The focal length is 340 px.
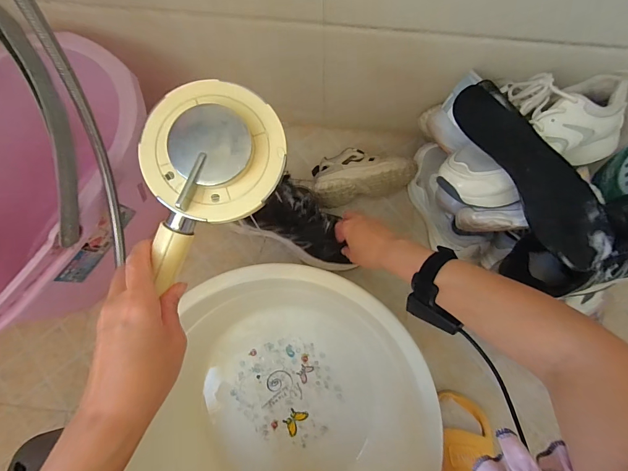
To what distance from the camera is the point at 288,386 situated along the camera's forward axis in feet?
2.033

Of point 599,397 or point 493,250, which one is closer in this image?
point 599,397

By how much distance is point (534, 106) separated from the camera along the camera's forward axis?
0.449 m

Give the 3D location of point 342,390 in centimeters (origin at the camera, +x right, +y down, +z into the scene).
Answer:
(5.2, 27.8, 60.9)

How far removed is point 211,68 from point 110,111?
186mm

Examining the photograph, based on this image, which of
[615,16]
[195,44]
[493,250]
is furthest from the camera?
[493,250]

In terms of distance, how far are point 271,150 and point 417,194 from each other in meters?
0.436

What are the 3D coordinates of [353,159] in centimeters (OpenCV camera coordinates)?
(7.4, -14.0, 63.4)

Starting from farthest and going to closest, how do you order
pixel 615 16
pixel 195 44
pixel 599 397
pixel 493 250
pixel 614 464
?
pixel 493 250
pixel 195 44
pixel 615 16
pixel 599 397
pixel 614 464

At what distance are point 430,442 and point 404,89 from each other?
52.9 cm

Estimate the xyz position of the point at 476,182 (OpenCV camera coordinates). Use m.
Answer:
(0.204, -0.066, 0.432)

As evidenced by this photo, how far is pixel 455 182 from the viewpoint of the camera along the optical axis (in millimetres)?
439

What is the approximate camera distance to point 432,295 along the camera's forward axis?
1.269 feet

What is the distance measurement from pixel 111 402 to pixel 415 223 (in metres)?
0.573

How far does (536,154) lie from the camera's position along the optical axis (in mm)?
419

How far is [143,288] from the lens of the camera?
25.3 centimetres

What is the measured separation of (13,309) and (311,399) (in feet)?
1.518

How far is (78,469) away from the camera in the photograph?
0.664 feet

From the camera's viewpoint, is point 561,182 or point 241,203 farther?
point 561,182

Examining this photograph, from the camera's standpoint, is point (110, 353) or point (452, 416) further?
point (452, 416)

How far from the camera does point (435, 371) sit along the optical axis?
640 mm

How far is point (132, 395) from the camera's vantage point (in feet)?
0.758

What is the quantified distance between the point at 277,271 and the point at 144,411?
29.9 centimetres
